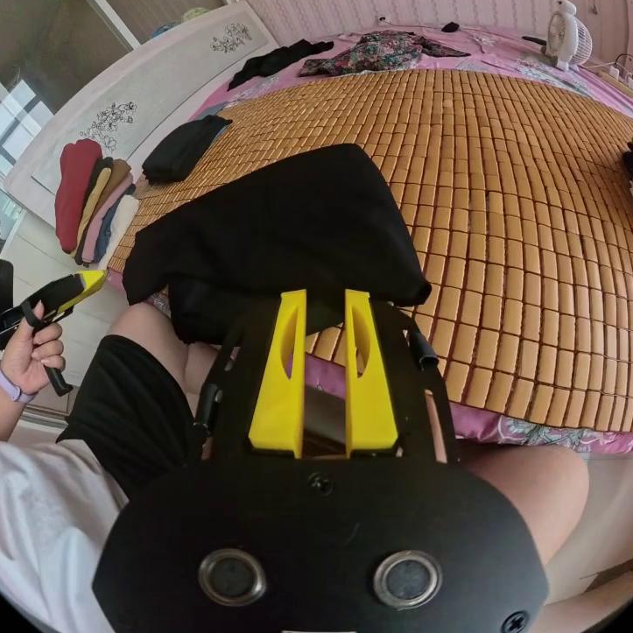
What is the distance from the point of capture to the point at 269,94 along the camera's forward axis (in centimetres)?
69.2

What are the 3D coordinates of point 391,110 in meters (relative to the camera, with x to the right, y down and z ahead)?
(0.165, -0.446, 0.403)

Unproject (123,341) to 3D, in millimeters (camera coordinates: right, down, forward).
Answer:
(-338, 51, 358)

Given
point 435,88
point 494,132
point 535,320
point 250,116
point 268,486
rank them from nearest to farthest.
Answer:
point 268,486
point 535,320
point 494,132
point 435,88
point 250,116

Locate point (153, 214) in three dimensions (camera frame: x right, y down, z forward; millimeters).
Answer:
(-496, -293, 607)

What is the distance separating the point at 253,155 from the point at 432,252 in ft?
1.611

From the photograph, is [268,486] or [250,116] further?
[250,116]

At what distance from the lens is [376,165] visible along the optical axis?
0.361 meters

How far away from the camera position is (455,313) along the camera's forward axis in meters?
0.242

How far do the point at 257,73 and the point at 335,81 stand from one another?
74.8 centimetres

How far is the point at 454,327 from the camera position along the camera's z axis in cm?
23.9

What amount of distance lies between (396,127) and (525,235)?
1.109 feet

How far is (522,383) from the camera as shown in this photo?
193mm

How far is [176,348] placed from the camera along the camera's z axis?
0.460 m

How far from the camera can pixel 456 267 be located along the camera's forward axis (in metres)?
0.257

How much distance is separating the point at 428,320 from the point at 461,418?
0.112 m

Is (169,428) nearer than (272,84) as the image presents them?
Yes

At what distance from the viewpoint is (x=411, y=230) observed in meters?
0.297

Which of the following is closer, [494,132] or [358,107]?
[494,132]

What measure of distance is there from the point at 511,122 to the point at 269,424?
0.600m

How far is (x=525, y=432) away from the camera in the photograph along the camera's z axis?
192 millimetres

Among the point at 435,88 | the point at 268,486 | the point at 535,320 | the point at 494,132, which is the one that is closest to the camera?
the point at 268,486

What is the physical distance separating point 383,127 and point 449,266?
0.350 meters
